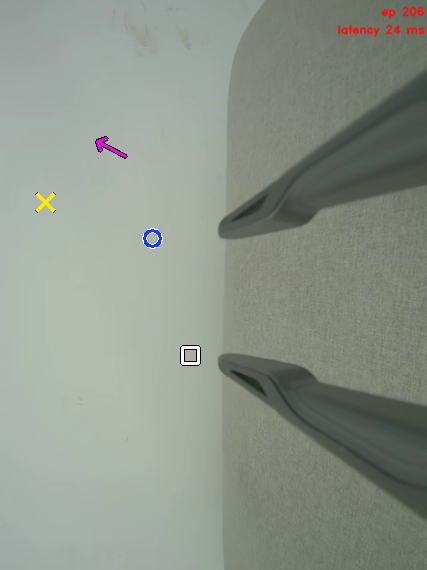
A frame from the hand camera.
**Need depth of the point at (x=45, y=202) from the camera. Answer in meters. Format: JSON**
{"estimate_m": 0.535}

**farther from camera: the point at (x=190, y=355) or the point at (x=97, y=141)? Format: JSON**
{"estimate": "point at (x=190, y=355)"}

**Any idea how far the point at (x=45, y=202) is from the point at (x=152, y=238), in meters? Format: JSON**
{"estimate_m": 0.207}

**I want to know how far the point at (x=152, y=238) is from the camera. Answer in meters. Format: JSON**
{"estimate_m": 0.618}

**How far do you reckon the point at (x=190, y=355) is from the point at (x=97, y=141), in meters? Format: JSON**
{"estimate_m": 0.483}

